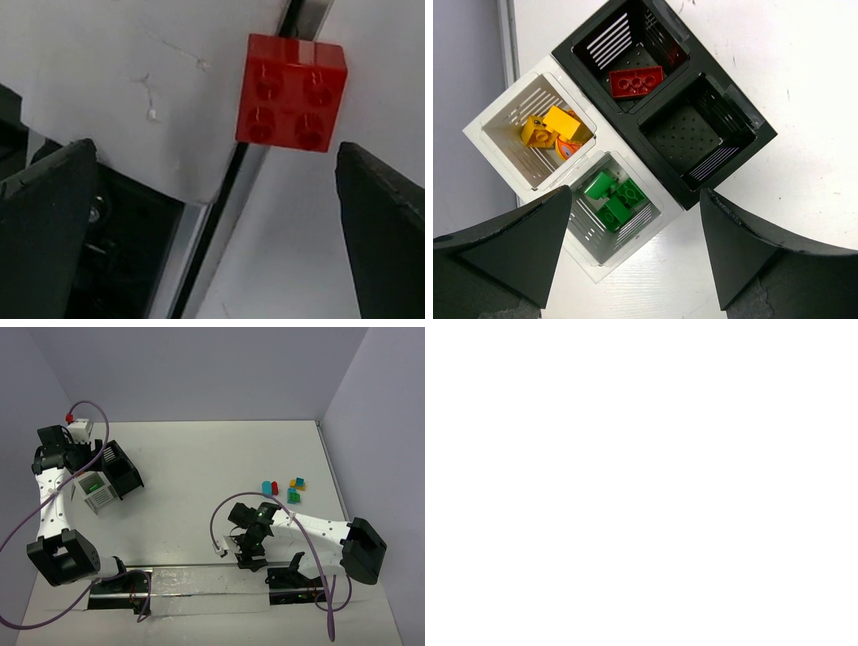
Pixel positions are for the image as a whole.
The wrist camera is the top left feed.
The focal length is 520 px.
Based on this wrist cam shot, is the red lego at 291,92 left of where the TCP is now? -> no
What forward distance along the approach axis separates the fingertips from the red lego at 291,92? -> Something like 2.3 cm.
